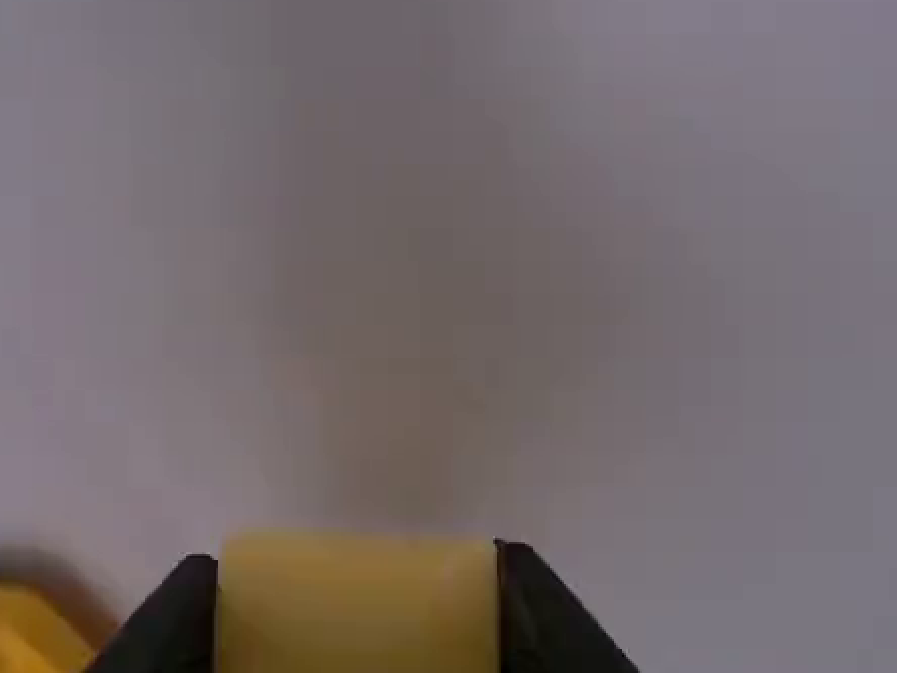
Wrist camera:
Prompt: Find the distance between the pale yellow block @ column 358, row 641 and the camera. [centimeters] Roughly is fine.
Response: 8 cm

